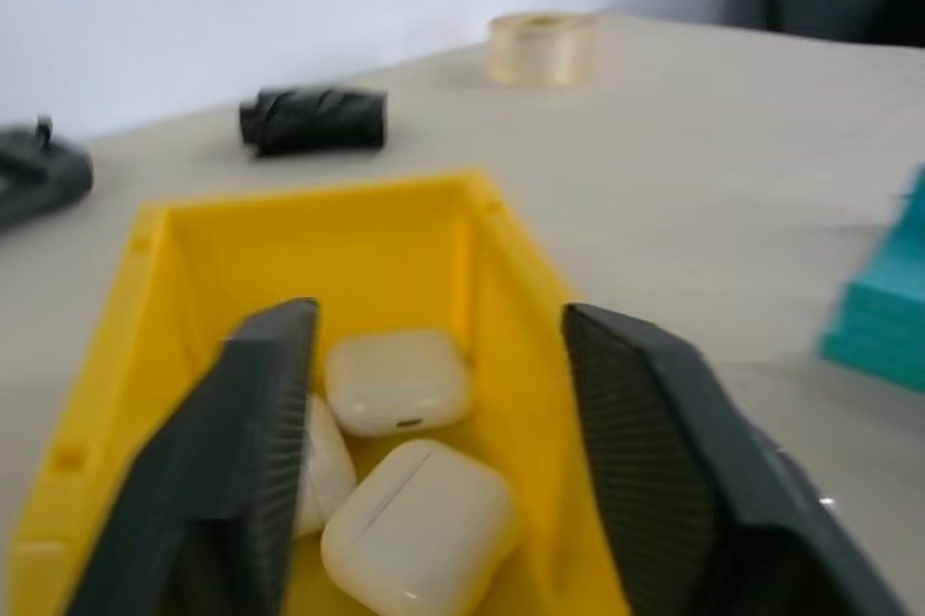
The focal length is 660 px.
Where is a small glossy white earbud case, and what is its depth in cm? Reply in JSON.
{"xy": [420, 537], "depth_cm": 17.9}
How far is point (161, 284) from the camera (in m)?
0.211
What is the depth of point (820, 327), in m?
0.288
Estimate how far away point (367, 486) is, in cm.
19.6
